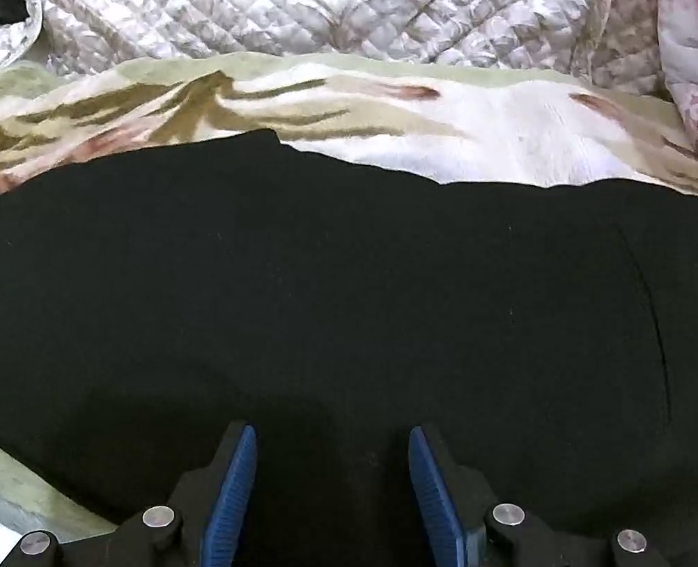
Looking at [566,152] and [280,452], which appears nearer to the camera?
[280,452]

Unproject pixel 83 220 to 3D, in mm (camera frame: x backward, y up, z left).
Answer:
(-201, 38, 144)

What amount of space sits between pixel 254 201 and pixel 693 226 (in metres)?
0.218

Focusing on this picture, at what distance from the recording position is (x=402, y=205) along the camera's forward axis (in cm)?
19.8

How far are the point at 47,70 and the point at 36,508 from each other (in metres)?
0.637

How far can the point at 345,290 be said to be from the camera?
16.0 centimetres

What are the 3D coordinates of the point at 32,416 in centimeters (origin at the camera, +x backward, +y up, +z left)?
(-12.7, -4.9, 12.3)

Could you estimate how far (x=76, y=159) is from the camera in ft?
0.939

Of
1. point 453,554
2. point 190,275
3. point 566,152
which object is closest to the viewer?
point 453,554

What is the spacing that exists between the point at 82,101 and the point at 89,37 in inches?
7.74

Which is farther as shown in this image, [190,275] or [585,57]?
[585,57]

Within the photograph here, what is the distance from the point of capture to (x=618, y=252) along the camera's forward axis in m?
0.154

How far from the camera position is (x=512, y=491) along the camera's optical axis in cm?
10.5

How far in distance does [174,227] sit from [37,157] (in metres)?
0.273

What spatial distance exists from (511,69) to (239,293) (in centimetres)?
39.4

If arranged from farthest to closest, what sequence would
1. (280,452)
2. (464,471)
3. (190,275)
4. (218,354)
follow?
(190,275), (218,354), (280,452), (464,471)

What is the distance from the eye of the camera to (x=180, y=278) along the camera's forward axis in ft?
0.555

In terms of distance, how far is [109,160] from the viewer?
24.7 centimetres

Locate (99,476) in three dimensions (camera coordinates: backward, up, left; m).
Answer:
(-0.114, -0.063, 0.083)

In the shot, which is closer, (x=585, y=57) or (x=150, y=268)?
(x=150, y=268)

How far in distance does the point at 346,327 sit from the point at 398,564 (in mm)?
80

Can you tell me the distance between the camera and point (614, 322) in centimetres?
13.2

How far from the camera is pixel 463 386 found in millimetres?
128
